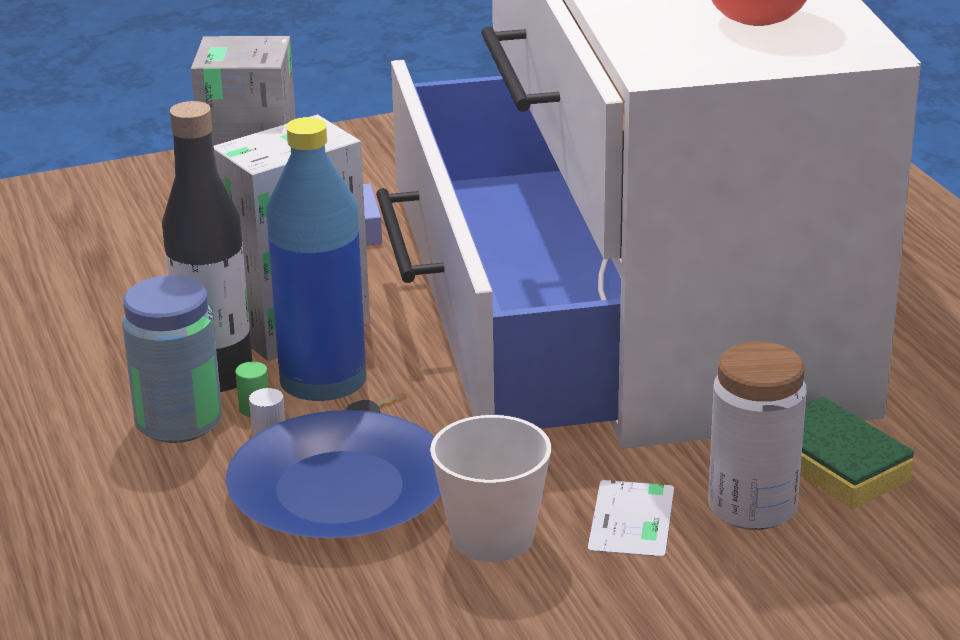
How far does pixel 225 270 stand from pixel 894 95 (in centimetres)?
51.8

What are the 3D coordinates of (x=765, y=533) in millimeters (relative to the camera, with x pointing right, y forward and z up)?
(201, 1411, -150)

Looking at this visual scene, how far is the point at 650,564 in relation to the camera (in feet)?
4.534

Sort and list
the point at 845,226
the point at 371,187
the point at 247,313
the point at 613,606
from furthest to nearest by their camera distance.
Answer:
the point at 371,187
the point at 247,313
the point at 845,226
the point at 613,606

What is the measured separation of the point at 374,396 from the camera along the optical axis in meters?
1.576

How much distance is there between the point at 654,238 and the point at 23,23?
142.72 inches

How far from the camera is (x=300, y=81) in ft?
14.584

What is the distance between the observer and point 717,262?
1.439 m

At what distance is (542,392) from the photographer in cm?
149.3

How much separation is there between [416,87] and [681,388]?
468 millimetres

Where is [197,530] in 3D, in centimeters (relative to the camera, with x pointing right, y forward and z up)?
(-20.1, 142.5, -15.0)

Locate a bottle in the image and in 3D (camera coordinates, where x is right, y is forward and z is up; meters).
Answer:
(207, 236), at (-0.206, 1.516, 0.063)

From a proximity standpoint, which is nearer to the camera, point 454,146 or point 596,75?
point 596,75

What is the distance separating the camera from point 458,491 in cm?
135.3

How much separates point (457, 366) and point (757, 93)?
1.142 ft

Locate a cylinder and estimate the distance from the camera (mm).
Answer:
(249, 383), 1537 mm

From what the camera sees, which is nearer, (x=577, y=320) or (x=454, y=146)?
(x=577, y=320)

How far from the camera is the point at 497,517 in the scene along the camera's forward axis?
1360 mm

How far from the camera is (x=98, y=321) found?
1.685m
